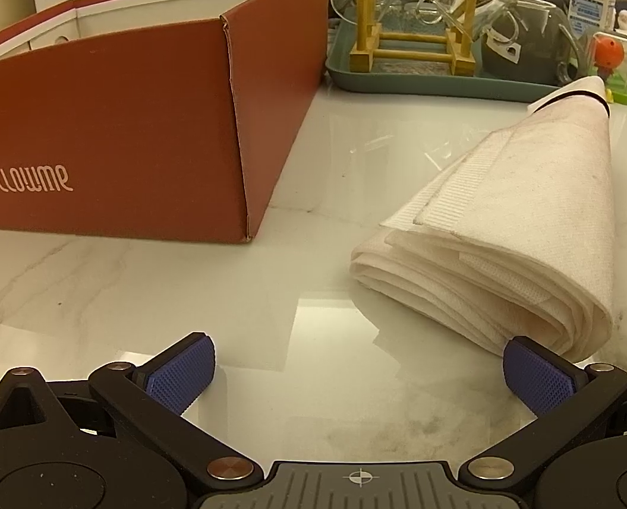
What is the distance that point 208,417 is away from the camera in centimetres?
14.0

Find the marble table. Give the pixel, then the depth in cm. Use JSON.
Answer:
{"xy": [135, 298], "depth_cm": 18.4}

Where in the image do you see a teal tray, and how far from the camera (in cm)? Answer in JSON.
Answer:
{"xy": [421, 78], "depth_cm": 32.5}

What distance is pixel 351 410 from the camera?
0.14 metres

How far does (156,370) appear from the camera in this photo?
0.10 m

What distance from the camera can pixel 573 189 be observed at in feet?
0.45

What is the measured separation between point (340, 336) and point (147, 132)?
11.2 centimetres

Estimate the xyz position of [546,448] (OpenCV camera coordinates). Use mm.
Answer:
(38, 33, 61)

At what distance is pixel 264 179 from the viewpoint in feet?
0.71

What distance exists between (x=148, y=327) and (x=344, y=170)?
0.14 m

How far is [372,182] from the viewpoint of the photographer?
0.798 feet

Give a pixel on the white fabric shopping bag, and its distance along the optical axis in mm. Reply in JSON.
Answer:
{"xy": [528, 227], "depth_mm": 123}

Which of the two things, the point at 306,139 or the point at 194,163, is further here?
the point at 306,139

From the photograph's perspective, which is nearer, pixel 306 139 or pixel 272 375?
pixel 272 375

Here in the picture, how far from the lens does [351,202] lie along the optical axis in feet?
0.75

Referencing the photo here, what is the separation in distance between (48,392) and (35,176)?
0.524 feet

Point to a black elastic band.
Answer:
[605,104]

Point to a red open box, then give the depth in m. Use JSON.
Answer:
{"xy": [123, 132], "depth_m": 0.170}

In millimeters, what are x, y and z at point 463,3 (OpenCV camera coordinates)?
(128, -223, 330)

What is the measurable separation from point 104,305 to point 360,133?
0.640 feet

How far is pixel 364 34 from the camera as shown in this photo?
363mm

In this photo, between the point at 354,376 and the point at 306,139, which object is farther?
the point at 306,139
